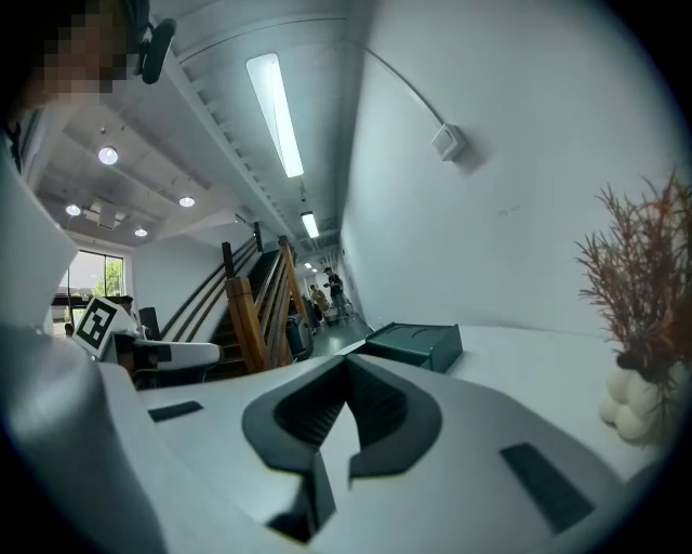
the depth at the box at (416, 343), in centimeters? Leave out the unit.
37
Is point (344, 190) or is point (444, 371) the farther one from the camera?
point (344, 190)
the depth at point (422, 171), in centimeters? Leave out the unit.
57
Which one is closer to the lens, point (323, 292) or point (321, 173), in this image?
point (321, 173)
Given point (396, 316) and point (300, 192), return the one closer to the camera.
point (396, 316)
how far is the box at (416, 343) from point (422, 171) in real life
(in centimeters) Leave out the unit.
64
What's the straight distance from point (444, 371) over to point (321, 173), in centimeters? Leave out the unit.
250
